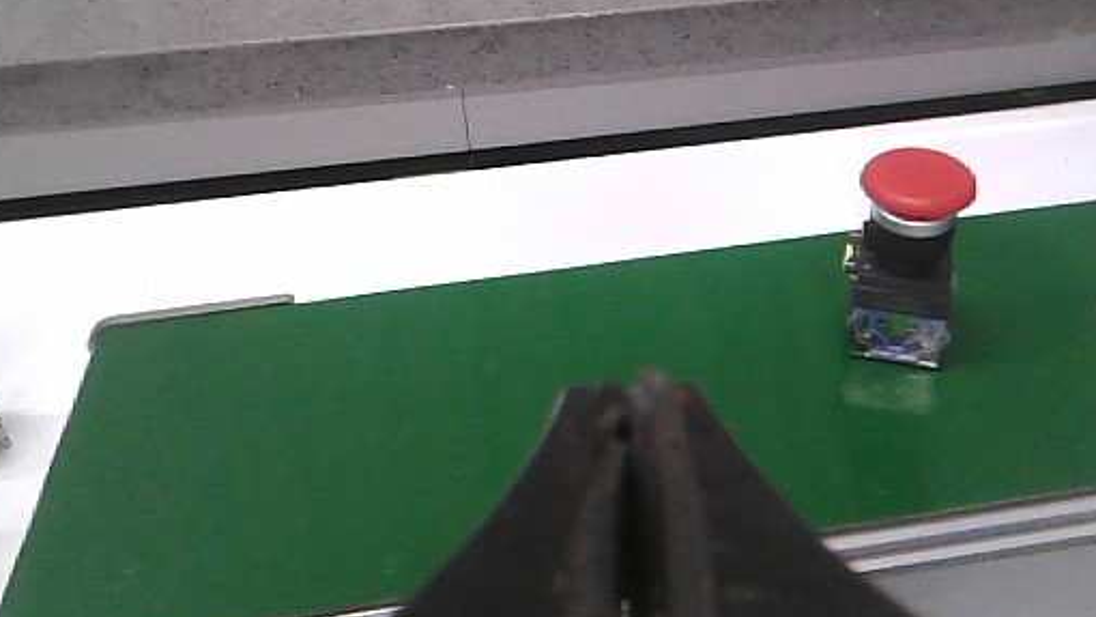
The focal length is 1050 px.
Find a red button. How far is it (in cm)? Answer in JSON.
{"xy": [914, 183], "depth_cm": 36.9}
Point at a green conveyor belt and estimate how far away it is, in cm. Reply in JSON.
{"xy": [280, 463], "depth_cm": 36.1}
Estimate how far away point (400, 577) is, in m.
0.322
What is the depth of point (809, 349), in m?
0.398
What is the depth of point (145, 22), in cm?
59.1
